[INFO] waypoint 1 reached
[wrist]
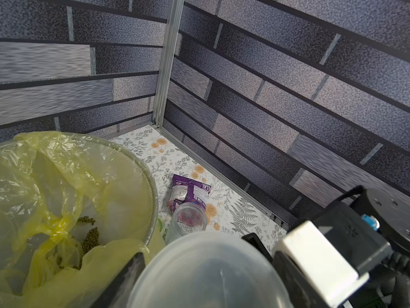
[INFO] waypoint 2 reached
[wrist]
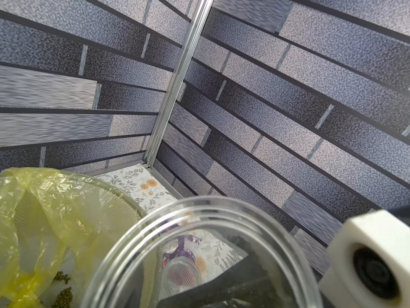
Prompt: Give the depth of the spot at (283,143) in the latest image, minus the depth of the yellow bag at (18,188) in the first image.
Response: 36.2 cm.

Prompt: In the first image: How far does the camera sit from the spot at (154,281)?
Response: 7.9 cm.

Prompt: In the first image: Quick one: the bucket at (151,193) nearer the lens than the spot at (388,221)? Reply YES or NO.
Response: NO.

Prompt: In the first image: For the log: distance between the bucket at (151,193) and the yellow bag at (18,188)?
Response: 16.0 cm.

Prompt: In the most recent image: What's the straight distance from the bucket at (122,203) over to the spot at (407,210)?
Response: 28.6 cm.

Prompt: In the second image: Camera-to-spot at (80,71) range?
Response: 49.1 cm.

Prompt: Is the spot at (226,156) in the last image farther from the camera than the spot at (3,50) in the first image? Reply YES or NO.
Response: YES.

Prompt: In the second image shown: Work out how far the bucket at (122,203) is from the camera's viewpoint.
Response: 27.6 cm.

